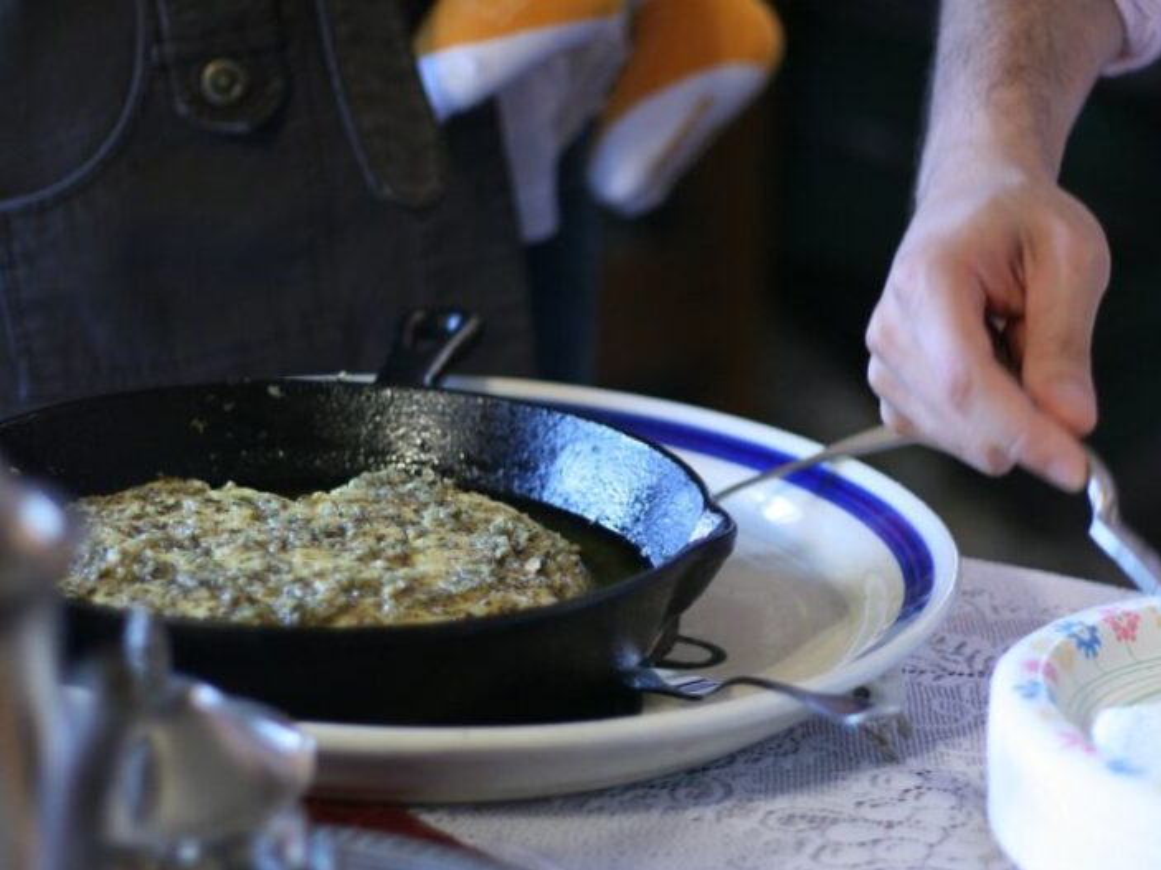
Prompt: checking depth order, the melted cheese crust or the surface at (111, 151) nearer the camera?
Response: melted cheese crust

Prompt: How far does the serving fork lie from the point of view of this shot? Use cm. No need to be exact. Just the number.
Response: 103

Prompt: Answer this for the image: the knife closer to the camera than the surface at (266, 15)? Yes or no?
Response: yes

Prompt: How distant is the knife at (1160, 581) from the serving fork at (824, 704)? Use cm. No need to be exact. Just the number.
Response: 12

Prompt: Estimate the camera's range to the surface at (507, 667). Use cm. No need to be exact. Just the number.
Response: 101

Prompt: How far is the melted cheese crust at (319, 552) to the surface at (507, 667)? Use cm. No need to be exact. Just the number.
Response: 11

